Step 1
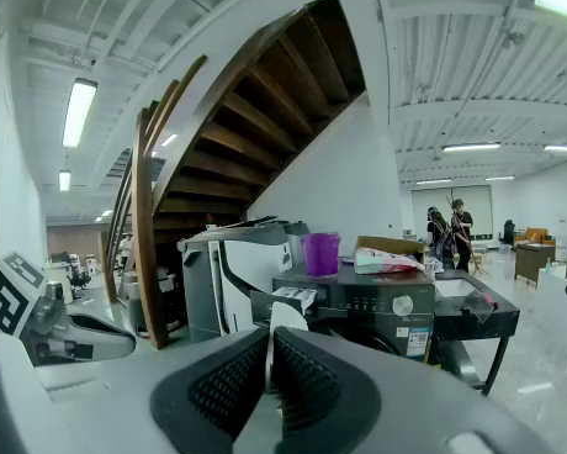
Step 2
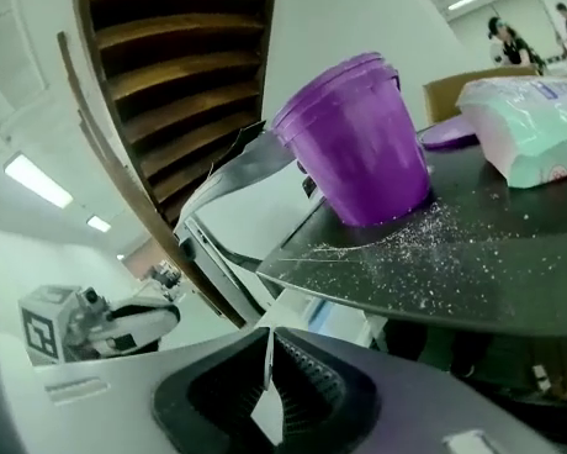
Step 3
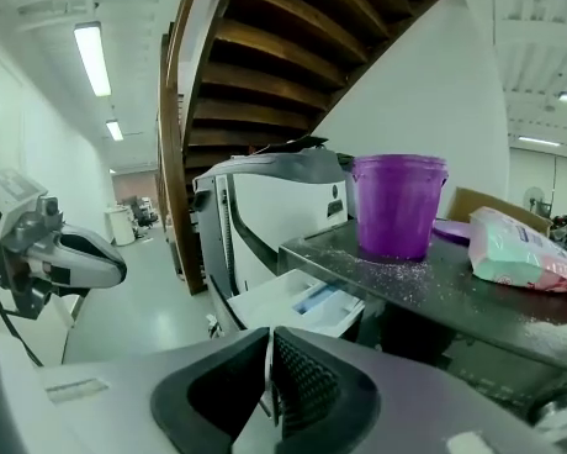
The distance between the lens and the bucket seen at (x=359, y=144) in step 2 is 17 centimetres.
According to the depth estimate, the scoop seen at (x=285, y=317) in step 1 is 12 centimetres from the camera.
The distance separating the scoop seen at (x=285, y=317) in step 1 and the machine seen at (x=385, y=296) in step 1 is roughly 54 centimetres.
